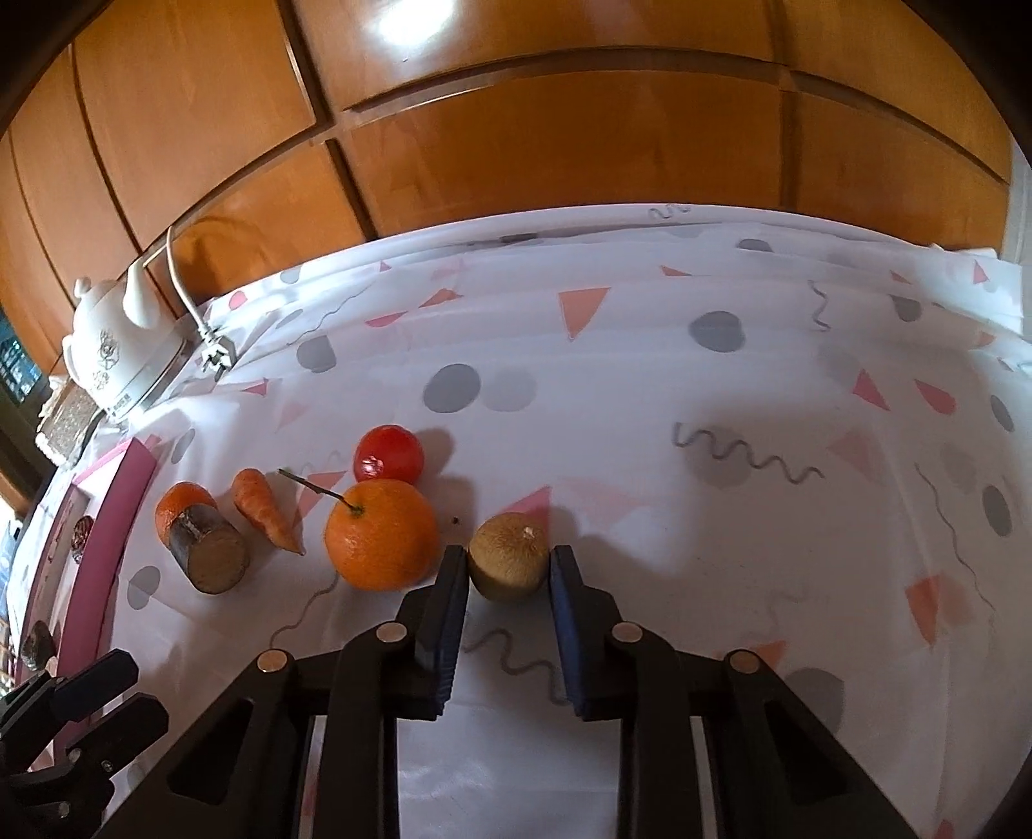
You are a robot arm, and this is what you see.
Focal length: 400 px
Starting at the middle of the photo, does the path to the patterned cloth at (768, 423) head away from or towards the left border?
Away from.
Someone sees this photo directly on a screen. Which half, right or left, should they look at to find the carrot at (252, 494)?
Left.
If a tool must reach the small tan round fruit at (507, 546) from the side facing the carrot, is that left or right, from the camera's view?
Left.
